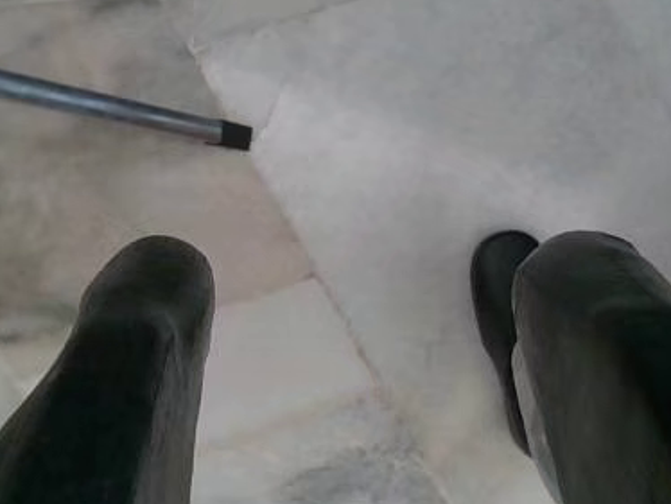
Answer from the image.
> quick q: the spot at (386, 343) under 50 inches from the cam?
yes
> How far back from the lens is the spot at (456, 445)?
~23.9 inches
> How far into the scene is the spot at (456, 183), counting from the camera?
~23.4 inches
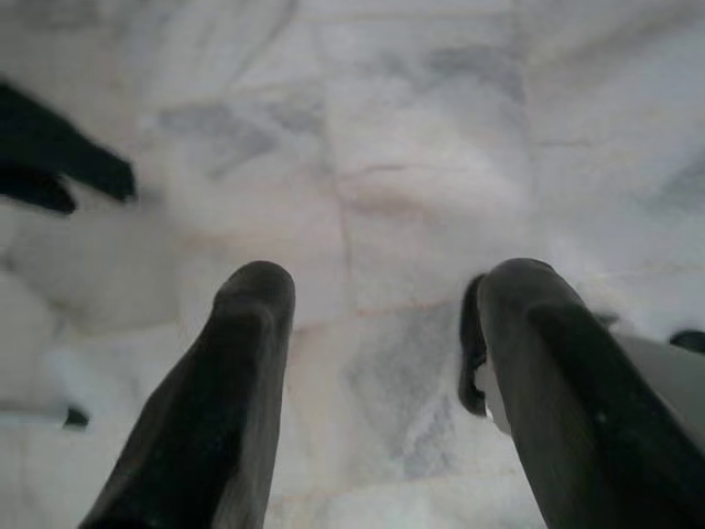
> quick q: the spot at (169, 146) under 10 inches from the cam?
no
> How far back from the lens is the spot at (257, 231)?
~24.6 inches
> How far into the scene is the spot at (622, 231), counting from the camera?
~22.9 inches
